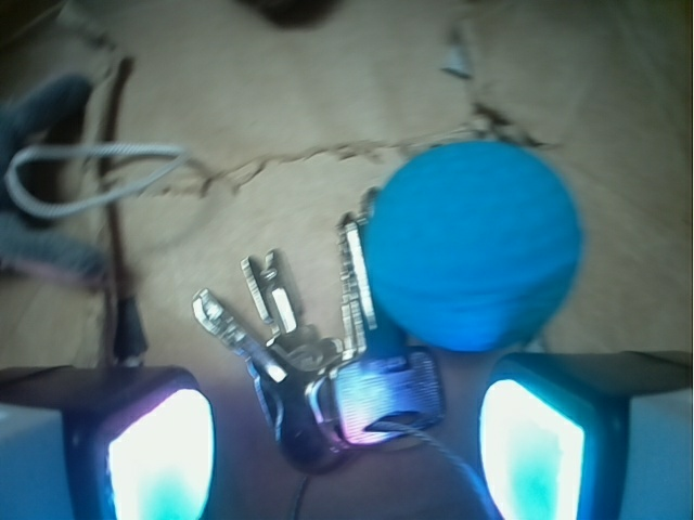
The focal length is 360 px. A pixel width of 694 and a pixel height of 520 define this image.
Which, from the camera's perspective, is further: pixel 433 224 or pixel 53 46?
pixel 53 46

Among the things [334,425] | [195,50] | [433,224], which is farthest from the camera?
[195,50]

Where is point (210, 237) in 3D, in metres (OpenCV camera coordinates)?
(-0.030, -0.007, 0.089)

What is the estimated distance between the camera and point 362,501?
3.09 inches

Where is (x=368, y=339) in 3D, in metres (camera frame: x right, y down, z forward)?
(0.009, 0.017, 0.080)

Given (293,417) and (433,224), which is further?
(293,417)

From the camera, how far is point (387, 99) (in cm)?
9.6

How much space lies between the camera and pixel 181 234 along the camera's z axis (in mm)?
89

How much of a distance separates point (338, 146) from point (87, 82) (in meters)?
0.070

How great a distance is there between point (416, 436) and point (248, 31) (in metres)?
0.116

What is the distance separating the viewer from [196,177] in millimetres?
92

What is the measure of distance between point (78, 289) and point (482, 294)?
0.292 feet

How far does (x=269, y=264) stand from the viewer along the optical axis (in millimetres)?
88

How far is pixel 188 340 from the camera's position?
8.5 cm

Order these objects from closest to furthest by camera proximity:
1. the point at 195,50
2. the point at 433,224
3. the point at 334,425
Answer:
the point at 433,224 → the point at 334,425 → the point at 195,50

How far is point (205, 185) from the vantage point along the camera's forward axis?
9.2 cm

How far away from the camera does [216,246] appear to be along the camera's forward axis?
0.089 meters

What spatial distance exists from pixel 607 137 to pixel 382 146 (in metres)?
0.062

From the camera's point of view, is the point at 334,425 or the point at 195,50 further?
the point at 195,50

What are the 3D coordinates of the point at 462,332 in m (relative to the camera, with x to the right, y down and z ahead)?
(0.023, 0.011, 0.061)

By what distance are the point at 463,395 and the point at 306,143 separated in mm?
74

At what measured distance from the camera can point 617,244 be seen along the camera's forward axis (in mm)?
87

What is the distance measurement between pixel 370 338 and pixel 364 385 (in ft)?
0.033
